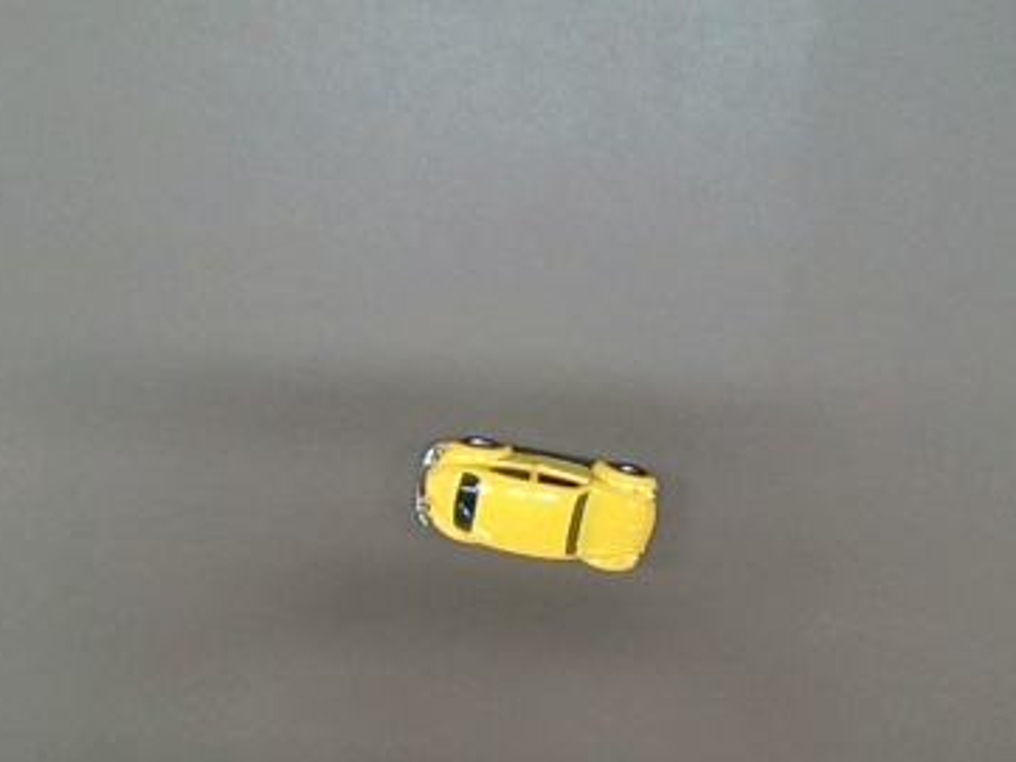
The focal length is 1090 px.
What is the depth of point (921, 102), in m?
0.466
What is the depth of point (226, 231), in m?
0.485
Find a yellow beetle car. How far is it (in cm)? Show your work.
Pixel: (538, 504)
Edge pixels: (421, 481), (654, 523)
Span in the image = sqrt((654 - 421)**2 + (523 - 481)**2) = 237 px
Physical span ~ 10.6 cm
Depth = focal length * physical span / span in the image = 1090 * 10.6 / 237 = 48.8 cm
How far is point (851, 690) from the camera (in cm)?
53.4
